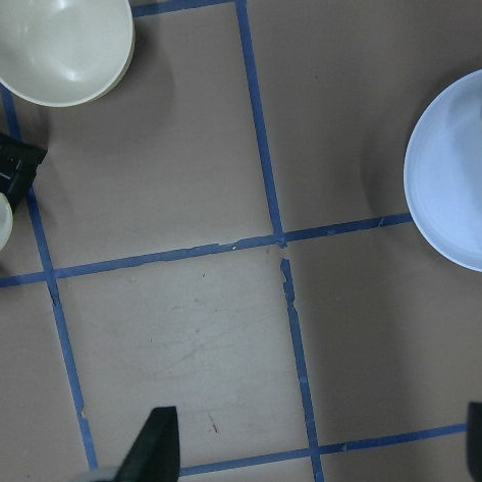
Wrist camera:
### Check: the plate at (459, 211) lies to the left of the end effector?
No

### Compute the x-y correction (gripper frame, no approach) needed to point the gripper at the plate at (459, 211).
16.8cm right; 5.9cm up

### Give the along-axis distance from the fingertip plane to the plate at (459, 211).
Approximately 32.8cm

